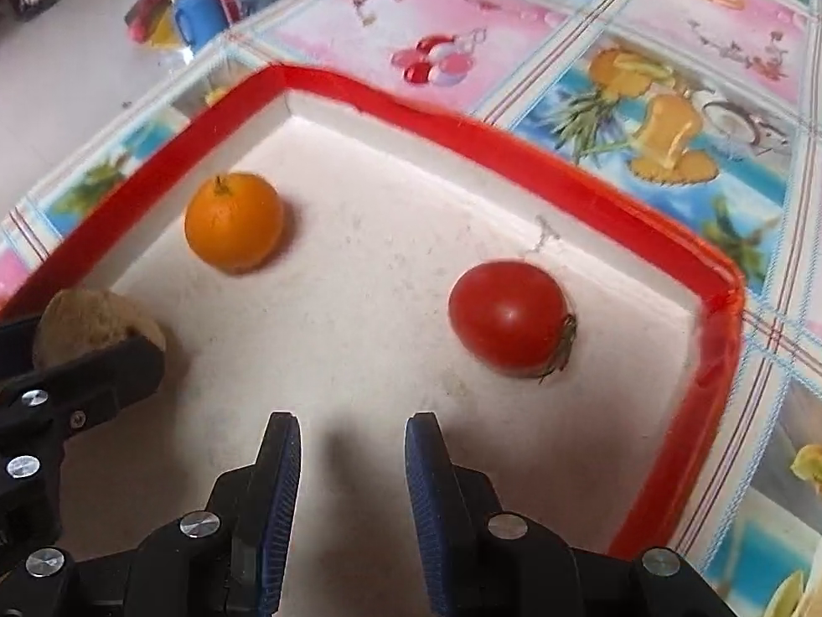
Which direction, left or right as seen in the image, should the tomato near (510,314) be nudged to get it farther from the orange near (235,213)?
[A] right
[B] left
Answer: [A]
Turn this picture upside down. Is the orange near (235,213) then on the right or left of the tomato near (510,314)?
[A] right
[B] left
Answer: [A]
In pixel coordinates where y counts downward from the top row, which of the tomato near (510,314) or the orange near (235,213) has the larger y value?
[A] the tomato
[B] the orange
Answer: [A]
